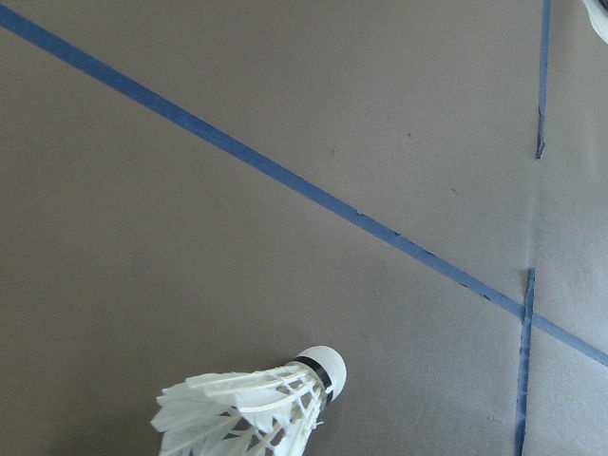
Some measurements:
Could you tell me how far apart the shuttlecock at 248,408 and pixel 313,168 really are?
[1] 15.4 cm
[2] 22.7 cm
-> 1
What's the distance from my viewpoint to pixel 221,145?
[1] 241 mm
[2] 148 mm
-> 1
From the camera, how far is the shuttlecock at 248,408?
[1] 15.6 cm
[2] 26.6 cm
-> 1
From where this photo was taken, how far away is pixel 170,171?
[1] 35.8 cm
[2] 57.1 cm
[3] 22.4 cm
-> 3
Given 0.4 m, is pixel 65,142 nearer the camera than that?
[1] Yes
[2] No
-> 1
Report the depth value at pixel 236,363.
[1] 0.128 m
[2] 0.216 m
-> 2
